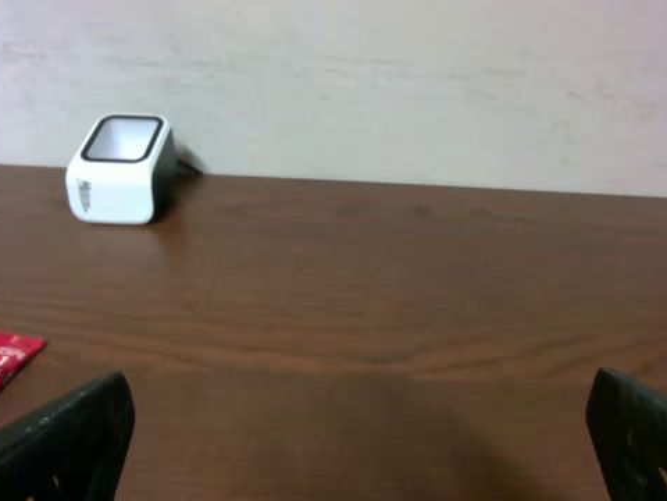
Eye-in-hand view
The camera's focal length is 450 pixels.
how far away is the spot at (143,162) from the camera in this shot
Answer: approximately 0.478 meters
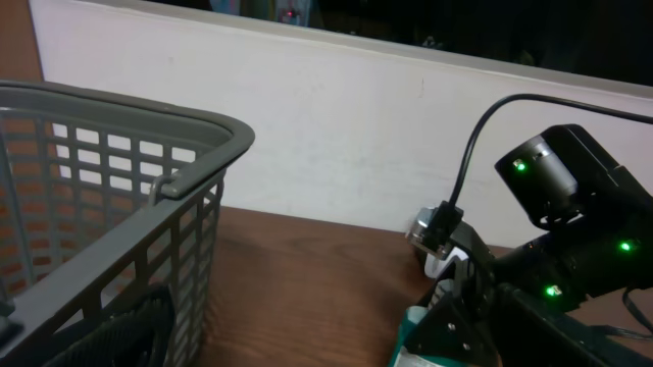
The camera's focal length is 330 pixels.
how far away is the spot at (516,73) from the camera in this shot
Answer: approximately 0.616 meters
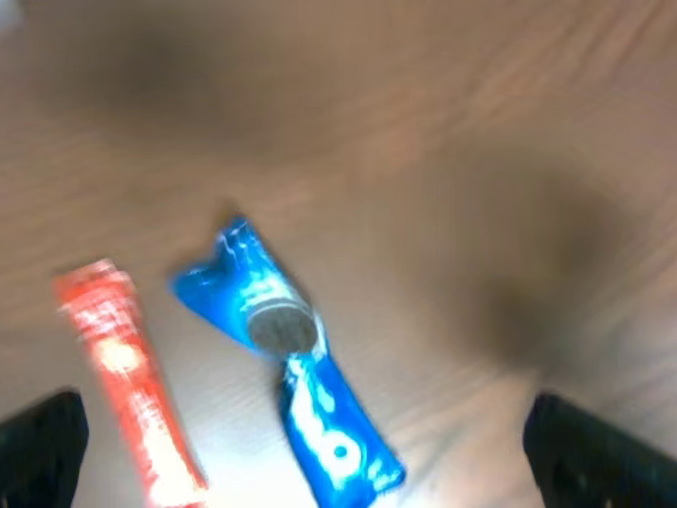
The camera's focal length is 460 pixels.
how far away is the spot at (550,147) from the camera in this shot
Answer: approximately 0.359 meters
